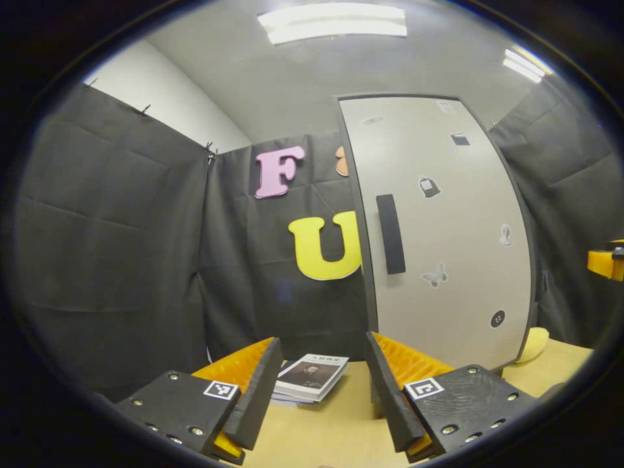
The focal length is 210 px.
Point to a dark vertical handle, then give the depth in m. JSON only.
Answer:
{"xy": [390, 234], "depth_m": 0.318}

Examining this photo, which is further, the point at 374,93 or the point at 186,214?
the point at 186,214

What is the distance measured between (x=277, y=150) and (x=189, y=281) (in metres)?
0.96

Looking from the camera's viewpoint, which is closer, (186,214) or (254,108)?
(186,214)

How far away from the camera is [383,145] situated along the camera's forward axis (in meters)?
0.38

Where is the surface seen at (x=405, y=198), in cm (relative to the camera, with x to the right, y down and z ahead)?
(17.1, -7.4, 34.7)

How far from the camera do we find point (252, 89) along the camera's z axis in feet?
5.45

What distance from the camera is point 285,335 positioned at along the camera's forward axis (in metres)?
0.91

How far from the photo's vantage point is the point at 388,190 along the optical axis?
1.181 feet

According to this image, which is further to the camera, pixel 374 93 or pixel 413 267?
pixel 374 93

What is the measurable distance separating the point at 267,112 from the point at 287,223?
197.7cm

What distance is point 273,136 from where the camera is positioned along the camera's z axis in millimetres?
2584

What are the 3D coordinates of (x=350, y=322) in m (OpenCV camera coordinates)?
(0.172, 0.464, 0.866)

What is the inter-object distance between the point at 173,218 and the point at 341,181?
880 mm

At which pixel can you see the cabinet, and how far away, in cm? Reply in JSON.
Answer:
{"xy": [446, 227], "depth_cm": 31.5}

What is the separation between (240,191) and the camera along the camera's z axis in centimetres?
108.0

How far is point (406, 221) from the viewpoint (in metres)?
0.34

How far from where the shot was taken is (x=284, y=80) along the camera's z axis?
1.60 m

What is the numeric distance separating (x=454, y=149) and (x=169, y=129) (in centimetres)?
133.3

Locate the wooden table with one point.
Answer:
(328,436)
